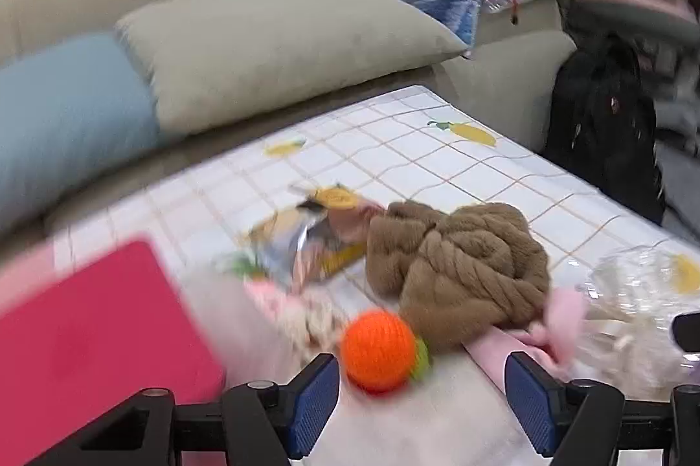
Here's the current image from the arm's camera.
the on-screen vertical direction for getting the brown knit to the pink box located at x=83, y=354 is down
If the pink box located at x=83, y=354 were picked up and set down at the brown knit, it would have traveled across the image to the right.
Judged by distance to the camera, the brown knit versus the pink box located at x=83, y=354 is farther.
